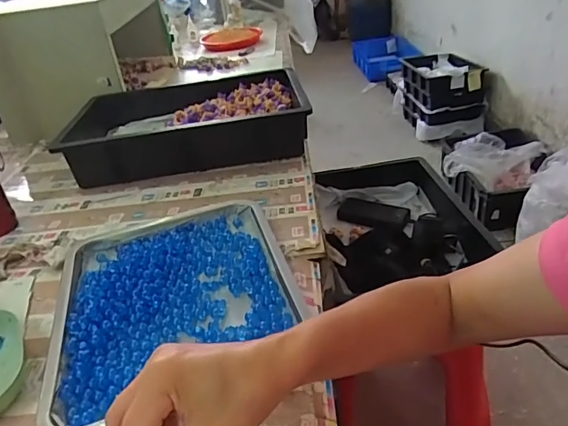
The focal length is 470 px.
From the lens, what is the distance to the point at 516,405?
1136 mm

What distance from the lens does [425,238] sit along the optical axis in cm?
90.8

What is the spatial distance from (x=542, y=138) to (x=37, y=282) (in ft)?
6.078

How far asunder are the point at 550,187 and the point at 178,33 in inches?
55.16

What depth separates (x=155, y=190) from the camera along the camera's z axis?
2.580 feet

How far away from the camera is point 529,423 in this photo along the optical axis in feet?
3.619

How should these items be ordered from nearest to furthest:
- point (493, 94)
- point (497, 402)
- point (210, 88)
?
point (210, 88), point (497, 402), point (493, 94)

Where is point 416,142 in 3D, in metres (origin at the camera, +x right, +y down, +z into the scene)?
(0.633, -0.336, 2.227)

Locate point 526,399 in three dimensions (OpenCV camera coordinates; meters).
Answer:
(0.594, 0.457, 1.146)

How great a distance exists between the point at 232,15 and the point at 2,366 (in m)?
1.639

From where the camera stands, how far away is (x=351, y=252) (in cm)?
90.2

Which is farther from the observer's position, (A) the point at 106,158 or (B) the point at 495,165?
(B) the point at 495,165

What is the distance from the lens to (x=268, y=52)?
1.496 m

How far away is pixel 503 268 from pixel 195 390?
0.854ft

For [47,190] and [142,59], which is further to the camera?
[142,59]

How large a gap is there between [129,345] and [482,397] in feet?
2.662

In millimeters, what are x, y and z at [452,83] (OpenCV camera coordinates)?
(755, -580, 2094)

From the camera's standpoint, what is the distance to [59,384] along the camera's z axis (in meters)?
0.442

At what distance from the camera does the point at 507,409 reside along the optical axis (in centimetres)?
113.1

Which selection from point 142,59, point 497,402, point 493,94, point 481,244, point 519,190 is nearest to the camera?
point 481,244

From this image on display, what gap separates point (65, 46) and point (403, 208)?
812mm

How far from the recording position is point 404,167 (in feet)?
3.592

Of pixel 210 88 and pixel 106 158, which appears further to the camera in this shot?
pixel 210 88
